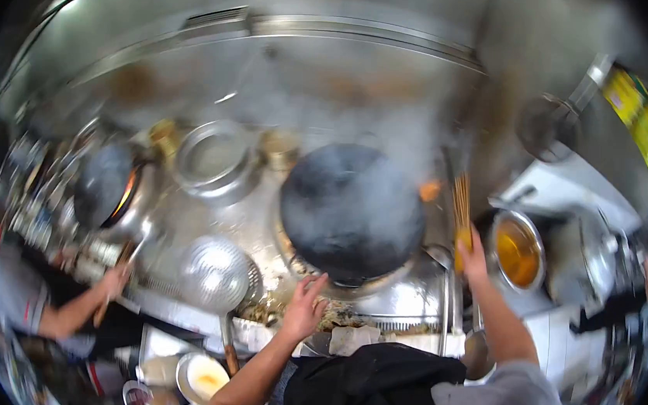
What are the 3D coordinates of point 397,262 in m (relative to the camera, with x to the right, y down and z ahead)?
(0.209, 0.170, 0.637)

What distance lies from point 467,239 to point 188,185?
3.280 ft

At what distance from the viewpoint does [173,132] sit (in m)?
0.915

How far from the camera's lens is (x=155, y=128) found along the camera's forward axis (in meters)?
0.951

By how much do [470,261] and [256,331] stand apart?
0.634 m

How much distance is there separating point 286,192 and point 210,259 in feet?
1.206

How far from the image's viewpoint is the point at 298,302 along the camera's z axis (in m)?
0.469

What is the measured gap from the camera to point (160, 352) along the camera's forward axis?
0.575 meters

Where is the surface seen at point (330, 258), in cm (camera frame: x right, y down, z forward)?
(1.7, 15.8, 65.5)

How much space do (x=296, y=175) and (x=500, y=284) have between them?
72.9 cm

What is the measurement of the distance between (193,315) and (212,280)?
145 millimetres

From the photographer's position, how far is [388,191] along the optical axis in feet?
2.091

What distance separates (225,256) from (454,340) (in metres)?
0.845

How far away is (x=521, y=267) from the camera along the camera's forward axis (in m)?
0.615

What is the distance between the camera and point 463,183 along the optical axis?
0.575m

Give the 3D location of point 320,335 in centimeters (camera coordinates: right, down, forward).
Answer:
(-1.0, 40.3, 64.2)

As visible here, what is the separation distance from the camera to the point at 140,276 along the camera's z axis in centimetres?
72.4

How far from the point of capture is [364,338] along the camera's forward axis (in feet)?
2.019
